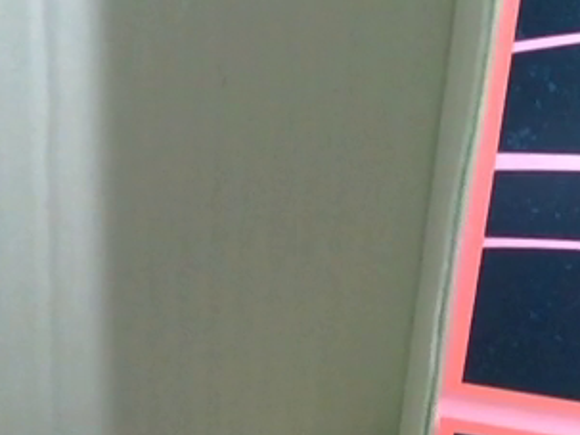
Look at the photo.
Looking through the camera, the spot at pixel (x=527, y=263) is about 48.6 cm away.
Taking depth into account, the spot at pixel (x=579, y=388) and the spot at pixel (x=517, y=161) are 16.9 cm apart.
The spot at pixel (x=517, y=161) has a depth from the camera of 46.7 cm.
The distance from the camera to the spot at pixel (x=533, y=355) is 50.6 cm.
